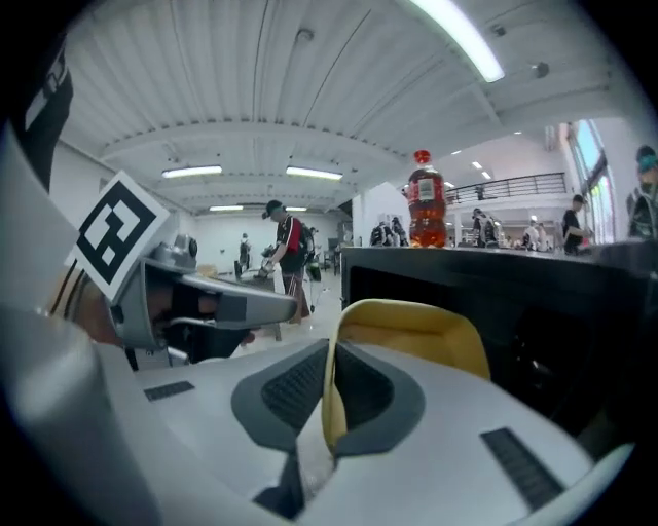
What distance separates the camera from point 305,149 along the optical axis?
242.5cm

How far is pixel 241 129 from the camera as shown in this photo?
60.53 inches

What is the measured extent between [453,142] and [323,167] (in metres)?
2.588

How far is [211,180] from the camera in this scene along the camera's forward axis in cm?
293.4

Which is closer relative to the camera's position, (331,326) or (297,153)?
(331,326)

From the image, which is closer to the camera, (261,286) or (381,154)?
(261,286)

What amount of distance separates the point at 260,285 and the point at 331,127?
237.6 cm

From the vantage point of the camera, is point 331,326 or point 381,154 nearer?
point 331,326

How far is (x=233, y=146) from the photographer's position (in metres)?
2.005

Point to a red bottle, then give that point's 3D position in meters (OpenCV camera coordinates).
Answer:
(426,212), at (0.138, -0.072, 0.199)

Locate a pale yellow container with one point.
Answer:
(411, 330)

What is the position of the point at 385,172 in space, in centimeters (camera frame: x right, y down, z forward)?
(124.0, -206.9, 317.8)

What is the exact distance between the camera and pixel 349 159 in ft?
9.336

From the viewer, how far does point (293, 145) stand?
226.2 cm

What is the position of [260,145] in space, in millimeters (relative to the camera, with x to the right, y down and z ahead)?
(-1198, -1982, 2137)

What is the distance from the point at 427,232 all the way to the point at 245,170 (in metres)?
3.920

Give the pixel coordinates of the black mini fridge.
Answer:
(515, 308)

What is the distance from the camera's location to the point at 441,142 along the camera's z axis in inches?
73.17

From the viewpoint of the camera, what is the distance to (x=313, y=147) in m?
2.379

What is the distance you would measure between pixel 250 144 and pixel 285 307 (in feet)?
10.041
